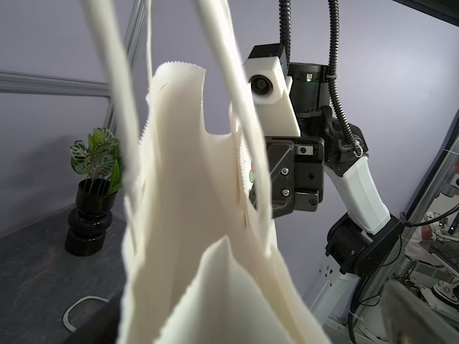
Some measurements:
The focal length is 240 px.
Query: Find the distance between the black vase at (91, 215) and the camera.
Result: Around 64.4 centimeters
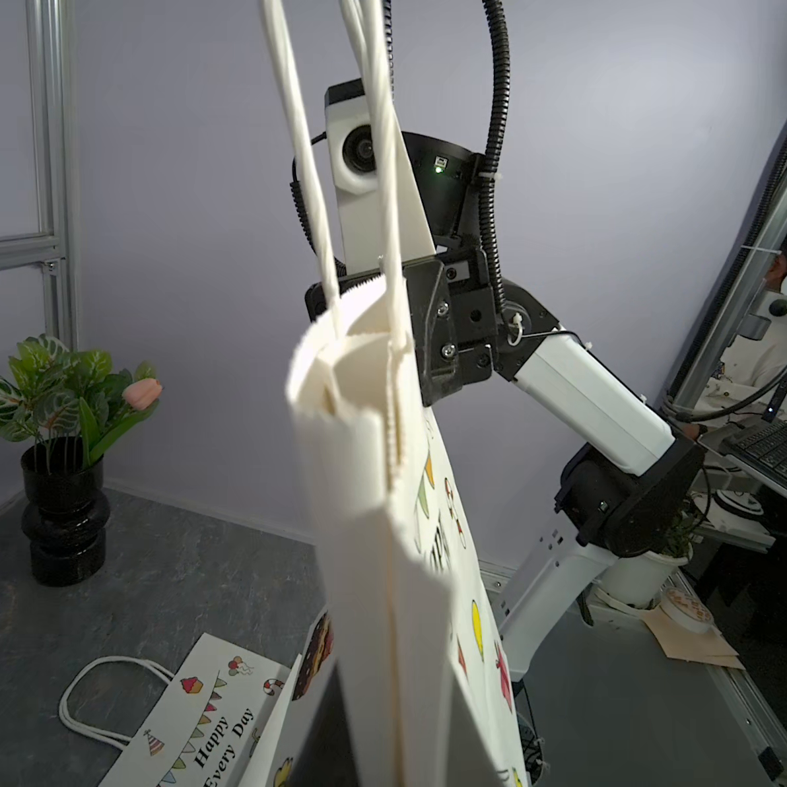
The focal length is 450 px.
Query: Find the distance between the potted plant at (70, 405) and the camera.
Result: Around 57.7 centimeters
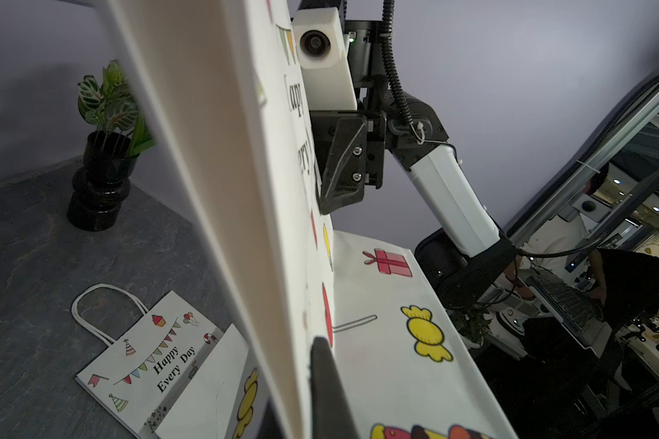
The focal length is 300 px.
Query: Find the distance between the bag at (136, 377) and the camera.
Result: Around 47.0 centimeters
